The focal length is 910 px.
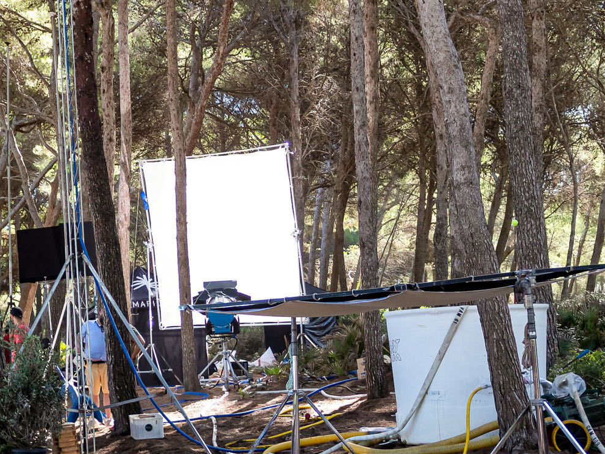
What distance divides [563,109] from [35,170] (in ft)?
58.8

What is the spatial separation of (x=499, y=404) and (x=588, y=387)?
6.27 ft

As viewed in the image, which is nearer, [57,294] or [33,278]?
[33,278]

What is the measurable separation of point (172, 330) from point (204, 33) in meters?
6.99

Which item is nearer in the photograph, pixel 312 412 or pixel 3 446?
pixel 3 446

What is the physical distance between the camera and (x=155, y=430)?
11025mm

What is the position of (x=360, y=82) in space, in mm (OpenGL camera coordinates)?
(834, 2096, -13603)

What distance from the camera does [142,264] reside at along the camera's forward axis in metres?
31.5

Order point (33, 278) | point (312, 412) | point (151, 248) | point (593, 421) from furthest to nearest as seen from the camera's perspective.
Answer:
point (151, 248) > point (312, 412) > point (33, 278) > point (593, 421)

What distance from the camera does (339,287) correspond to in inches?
1148

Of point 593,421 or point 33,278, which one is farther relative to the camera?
point 33,278

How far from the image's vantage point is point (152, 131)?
25.2m

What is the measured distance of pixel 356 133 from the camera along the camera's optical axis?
45.5 ft

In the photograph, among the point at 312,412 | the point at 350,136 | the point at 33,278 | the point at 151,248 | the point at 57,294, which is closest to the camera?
the point at 33,278

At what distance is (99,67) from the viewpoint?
24.3 metres

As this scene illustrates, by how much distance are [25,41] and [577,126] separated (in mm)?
14930

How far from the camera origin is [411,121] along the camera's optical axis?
24.7 meters

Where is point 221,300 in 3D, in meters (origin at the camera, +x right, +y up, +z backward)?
(-1.65, -1.49, -18.45)

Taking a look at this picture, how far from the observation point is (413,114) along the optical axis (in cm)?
2414

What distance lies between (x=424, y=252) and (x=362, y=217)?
36.0ft

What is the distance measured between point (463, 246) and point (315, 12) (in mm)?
13174

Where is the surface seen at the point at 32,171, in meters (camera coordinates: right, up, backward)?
(-9.63, 2.00, -32.01)

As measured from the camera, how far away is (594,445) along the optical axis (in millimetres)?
8460
